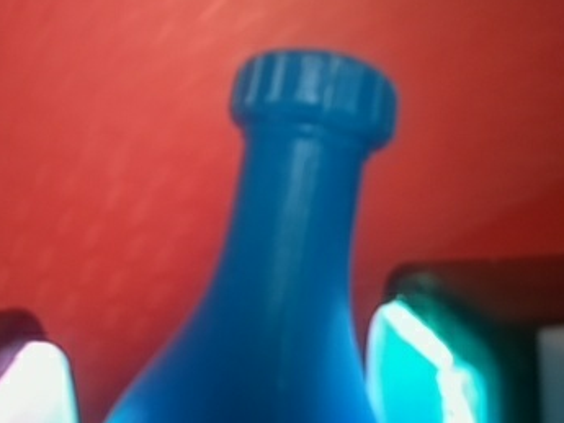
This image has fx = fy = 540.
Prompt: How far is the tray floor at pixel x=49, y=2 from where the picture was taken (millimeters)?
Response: 117 mm

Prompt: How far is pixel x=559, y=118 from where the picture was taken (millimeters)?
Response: 127 mm

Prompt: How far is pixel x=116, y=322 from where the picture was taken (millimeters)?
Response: 125 mm

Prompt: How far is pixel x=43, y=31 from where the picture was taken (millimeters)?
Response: 117 mm

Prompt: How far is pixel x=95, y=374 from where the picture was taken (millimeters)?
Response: 125 mm

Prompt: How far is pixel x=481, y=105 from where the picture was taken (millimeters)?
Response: 126 mm

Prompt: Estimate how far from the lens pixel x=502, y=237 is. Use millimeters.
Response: 128 mm

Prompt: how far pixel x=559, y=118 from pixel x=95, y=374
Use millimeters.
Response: 123 mm

